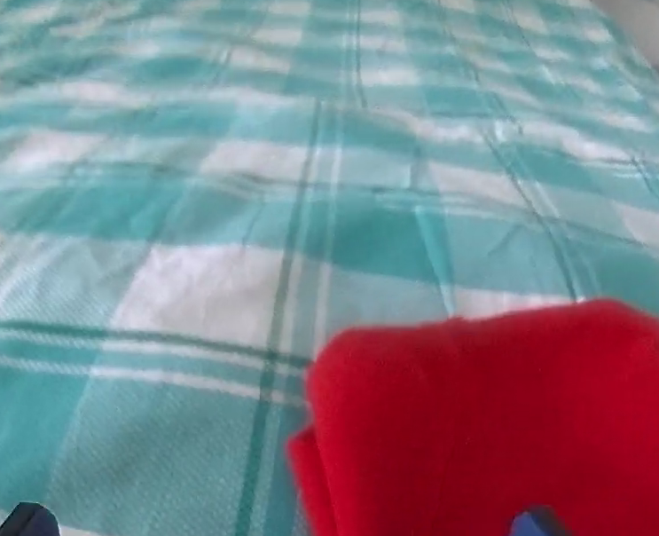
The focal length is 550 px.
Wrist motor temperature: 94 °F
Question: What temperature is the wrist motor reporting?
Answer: The wrist motor is reporting 94 °F.

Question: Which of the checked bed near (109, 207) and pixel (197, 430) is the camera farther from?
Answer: The checked bed near (109, 207).

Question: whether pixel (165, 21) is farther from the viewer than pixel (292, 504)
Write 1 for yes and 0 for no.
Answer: 1

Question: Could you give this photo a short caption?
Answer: Folded cloth on a checked fabric surface

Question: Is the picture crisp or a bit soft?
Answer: A bit soft and blurry

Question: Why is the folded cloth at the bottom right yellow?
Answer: It's actually red, not yellow.

